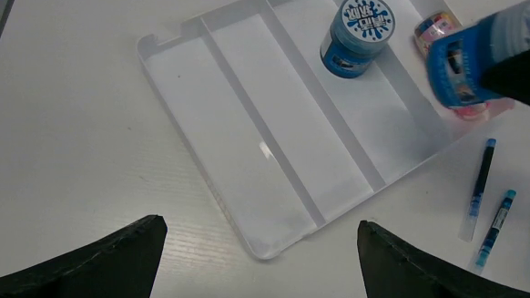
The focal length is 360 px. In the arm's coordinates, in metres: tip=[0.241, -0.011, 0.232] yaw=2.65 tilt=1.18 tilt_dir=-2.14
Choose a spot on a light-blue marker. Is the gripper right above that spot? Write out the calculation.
Light-blue marker: pixel (503, 212)
Where the gripper would land: (224, 265)
Error right in the image ≈ 0.330 m
Error up in the image ≈ 0.068 m
Image right, in the arm's axes = (cos(yaw), sin(yaw)) = (cos(2.65), sin(2.65)) = (-0.882, 0.472)
Image up, in the arm's axes = (-sin(yaw), cos(yaw)) = (-0.472, -0.882)
Move = error right × image right + error up × image up = 0.330 × (-0.882, 0.472) + 0.068 × (-0.472, -0.882) = (-0.323, 0.096) m
Goal = tip + move = (0.241, -0.011) + (-0.323, 0.096) = (-0.082, 0.085) m
Distance to move = √((-0.323)² + 0.096²) = 0.337 m
Lined up (within 0.02 m)? 0.337 ≥ 0.02, so no
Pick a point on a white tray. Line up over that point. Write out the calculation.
White tray: pixel (292, 142)
Where the gripper would land: (224, 265)
Error right in the image ≈ 0.069 m
Error up in the image ≈ 0.138 m
Image right, in the arm's axes = (cos(yaw), sin(yaw)) = (cos(2.65), sin(2.65)) = (-0.882, 0.472)
Image up, in the arm's axes = (-sin(yaw), cos(yaw)) = (-0.472, -0.882)
Move = error right × image right + error up × image up = 0.069 × (-0.882, 0.472) + 0.138 × (-0.472, -0.882) = (-0.126, -0.089) m
Goal = tip + move = (0.241, -0.011) + (-0.126, -0.089) = (0.115, -0.100) m
Distance to move = √((-0.126)² + (-0.089)²) = 0.154 m
Lined up to begin with (within 0.02 m)? 0.154 ≥ 0.02, so no
